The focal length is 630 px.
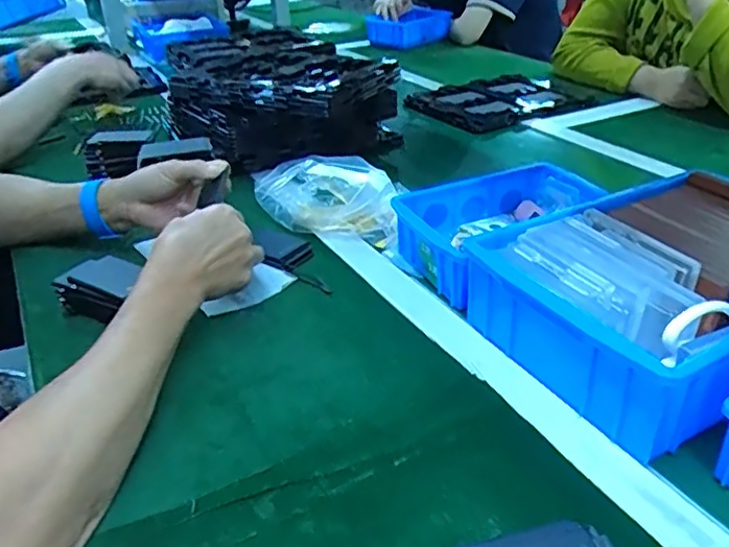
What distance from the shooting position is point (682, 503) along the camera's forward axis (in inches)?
15.17

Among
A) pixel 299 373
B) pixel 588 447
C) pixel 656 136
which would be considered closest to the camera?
pixel 588 447

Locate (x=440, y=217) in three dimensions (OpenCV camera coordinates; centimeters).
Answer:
(8.1, -6.0, 67.0)

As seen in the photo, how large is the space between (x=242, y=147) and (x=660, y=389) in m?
0.627

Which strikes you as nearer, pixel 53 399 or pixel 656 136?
pixel 53 399

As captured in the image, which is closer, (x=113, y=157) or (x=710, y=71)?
(x=113, y=157)

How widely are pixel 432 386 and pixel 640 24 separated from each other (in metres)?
1.048

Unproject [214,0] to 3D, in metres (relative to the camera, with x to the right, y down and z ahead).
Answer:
(-0.460, -0.838, 1.924)

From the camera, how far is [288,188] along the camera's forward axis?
740mm

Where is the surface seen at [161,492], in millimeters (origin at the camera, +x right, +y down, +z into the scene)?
(-129, 139, 399)

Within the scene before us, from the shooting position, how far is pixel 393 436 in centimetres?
43.3

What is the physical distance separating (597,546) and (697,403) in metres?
0.139

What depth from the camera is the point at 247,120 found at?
82.1 cm

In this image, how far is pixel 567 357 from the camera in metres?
0.448

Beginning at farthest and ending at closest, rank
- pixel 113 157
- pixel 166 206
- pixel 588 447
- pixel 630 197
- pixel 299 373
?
pixel 113 157 → pixel 166 206 → pixel 630 197 → pixel 299 373 → pixel 588 447

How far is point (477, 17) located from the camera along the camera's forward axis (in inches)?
65.01

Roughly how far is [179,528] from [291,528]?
67mm

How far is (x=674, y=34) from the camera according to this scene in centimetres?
116.2

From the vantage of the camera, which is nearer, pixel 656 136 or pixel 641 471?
pixel 641 471

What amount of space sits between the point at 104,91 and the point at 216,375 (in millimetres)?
824

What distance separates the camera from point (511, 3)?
1.677 metres

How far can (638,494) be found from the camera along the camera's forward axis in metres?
0.387

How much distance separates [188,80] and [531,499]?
0.765 m
